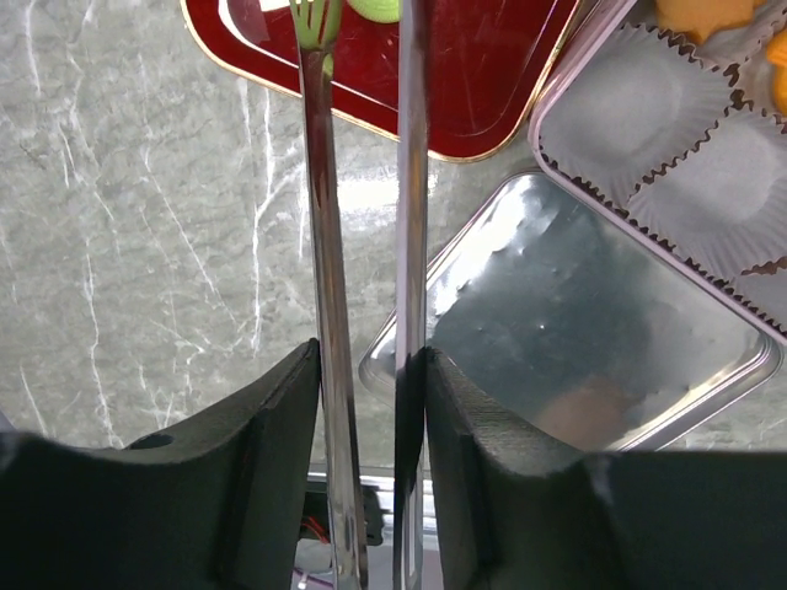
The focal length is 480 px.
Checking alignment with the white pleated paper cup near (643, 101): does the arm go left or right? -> right
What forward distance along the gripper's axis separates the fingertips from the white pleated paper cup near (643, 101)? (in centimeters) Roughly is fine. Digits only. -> 12
